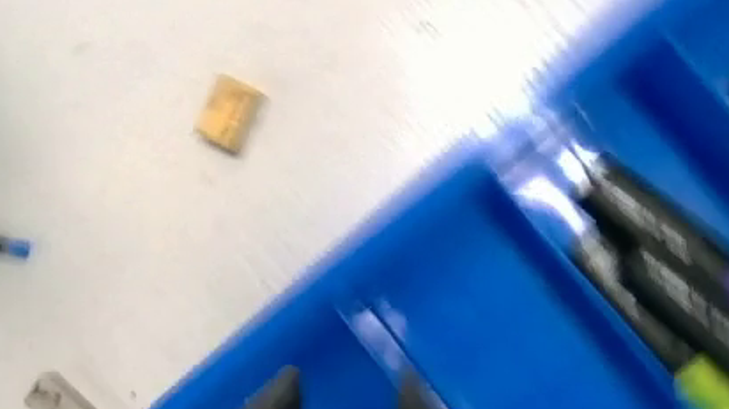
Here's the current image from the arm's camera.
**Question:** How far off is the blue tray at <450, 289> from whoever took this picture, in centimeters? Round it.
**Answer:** Estimated at 33 cm.

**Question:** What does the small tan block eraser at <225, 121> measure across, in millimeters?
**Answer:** Somewhere near 23 mm.

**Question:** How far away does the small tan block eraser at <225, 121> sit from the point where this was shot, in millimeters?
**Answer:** Roughly 342 mm from the viewpoint.

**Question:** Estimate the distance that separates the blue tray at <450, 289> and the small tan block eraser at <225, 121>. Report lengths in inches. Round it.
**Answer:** ~5 in

